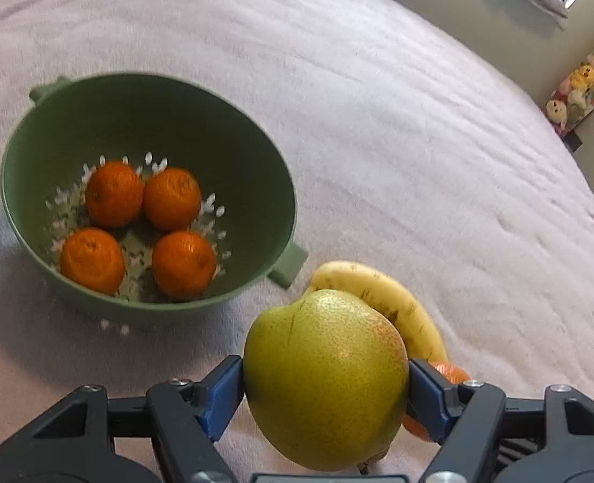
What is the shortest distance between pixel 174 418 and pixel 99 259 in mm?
179

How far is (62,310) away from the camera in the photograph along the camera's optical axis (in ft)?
0.761

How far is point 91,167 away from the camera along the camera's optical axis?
29.6 cm

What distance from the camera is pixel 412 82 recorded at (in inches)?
30.06

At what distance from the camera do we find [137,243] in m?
0.289

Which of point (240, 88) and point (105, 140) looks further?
point (240, 88)

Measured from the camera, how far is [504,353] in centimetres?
38.7

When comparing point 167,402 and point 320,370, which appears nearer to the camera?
point 167,402

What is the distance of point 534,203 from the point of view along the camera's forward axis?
0.693m

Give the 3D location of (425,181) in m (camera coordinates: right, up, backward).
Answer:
(0.174, 0.083, -0.526)

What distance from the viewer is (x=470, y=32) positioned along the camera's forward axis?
1939mm

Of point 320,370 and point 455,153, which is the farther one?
point 455,153

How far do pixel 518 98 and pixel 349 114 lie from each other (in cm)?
110.1

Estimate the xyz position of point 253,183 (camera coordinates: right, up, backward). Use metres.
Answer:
(-0.034, 0.045, -0.309)

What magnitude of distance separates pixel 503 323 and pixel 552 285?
0.194 metres

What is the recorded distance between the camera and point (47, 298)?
0.231 meters

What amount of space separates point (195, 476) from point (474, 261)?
0.468 meters

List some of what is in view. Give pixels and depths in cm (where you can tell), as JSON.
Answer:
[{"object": "large pear", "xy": [325, 378], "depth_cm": 11.5}, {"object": "yellow banana", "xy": [381, 298]}, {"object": "green colander bowl", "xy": [58, 135], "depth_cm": 24.8}, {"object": "bed", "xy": [381, 125], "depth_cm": 56.9}]
